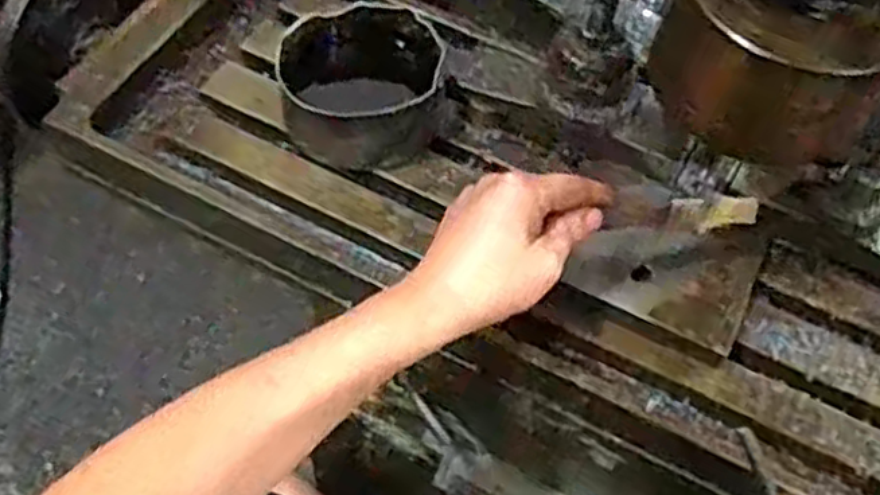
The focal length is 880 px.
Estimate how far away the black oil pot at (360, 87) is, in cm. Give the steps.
Edge pixels: (274, 75), (445, 75)
Actual span ≈ 11.6 cm
Span in pixels = 445 - 274 = 171 px
Distance = focal length × actual span / span in pixels = 880 × 11.6 / 171 = 59.7 cm
